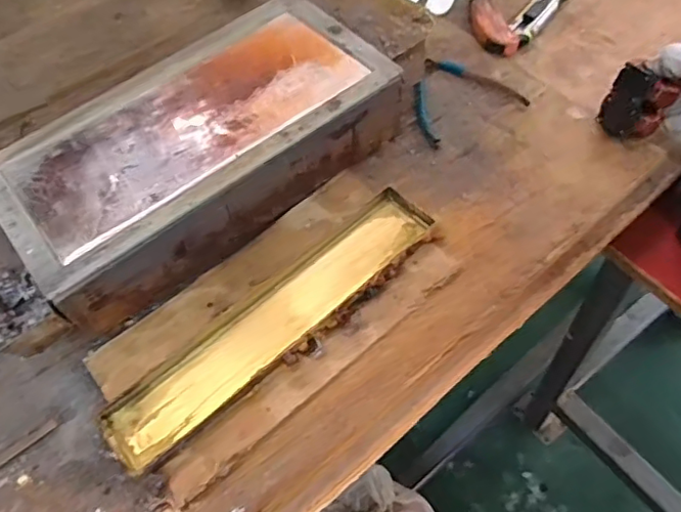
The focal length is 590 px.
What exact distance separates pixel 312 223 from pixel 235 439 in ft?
0.636

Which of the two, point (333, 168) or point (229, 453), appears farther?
point (333, 168)

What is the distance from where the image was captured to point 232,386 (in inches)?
17.80

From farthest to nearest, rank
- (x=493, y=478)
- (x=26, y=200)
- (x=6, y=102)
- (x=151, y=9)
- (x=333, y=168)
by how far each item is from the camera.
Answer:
(x=493, y=478), (x=151, y=9), (x=6, y=102), (x=333, y=168), (x=26, y=200)

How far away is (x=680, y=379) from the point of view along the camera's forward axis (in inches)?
43.28

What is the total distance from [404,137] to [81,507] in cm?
41.3

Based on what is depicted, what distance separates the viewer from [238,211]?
0.480 metres

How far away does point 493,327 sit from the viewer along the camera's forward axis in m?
0.481

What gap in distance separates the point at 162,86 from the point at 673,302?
0.500 meters

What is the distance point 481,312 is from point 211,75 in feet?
1.013

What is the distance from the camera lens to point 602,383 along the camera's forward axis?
47.36 inches

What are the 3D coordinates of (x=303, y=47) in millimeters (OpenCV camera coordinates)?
(-34, -187, 532)

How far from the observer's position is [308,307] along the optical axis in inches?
18.91

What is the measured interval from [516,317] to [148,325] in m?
0.304

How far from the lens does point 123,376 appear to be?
460 millimetres

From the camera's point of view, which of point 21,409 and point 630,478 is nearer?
point 21,409

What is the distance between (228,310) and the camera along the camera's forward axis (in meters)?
0.483

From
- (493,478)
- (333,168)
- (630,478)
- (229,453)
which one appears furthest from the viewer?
(493,478)

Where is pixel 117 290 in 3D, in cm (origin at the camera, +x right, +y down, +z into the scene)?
(-17.0, 2.6, 45.2)

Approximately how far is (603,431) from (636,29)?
577 millimetres

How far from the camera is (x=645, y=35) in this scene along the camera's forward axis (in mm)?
666

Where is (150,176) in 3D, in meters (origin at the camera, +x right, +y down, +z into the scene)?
(-0.148, -0.062, 0.462)

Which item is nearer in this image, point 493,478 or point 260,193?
point 260,193
